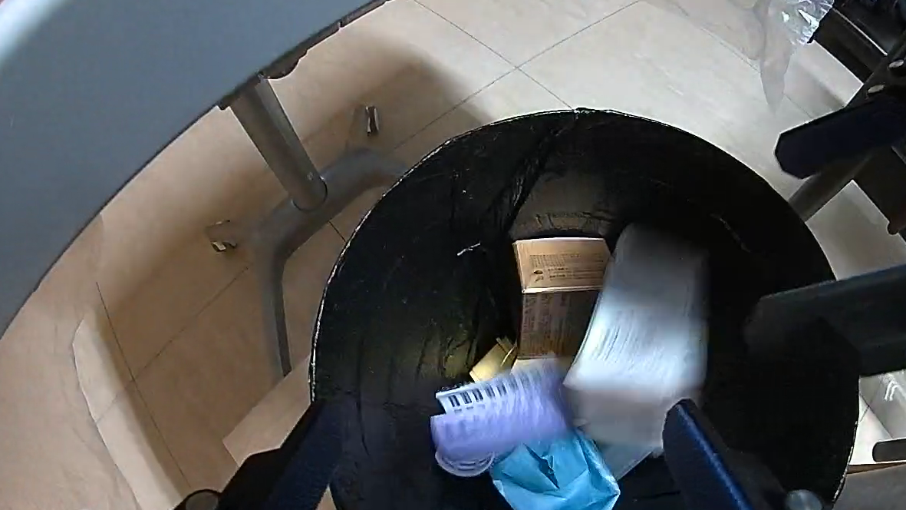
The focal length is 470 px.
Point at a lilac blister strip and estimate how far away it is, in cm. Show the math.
Position in the image: (498, 418)
Edge pixels: (487, 380), (512, 451)
Apparent size = √((512 − 487)² + (451 − 380)²) = 75 px
Actual size ≈ 4.6 cm
Distance from the camera = focal length × actual size ÷ apparent size = 470 × 4.6 ÷ 75 = 28.8 cm
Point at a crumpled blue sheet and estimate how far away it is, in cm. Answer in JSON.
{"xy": [559, 480], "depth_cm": 27.2}
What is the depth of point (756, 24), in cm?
31.9
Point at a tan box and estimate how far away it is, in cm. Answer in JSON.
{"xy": [559, 280], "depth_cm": 25.7}
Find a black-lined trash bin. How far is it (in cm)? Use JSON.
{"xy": [383, 342], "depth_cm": 21.3}
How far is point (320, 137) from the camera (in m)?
0.996
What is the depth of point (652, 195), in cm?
23.6
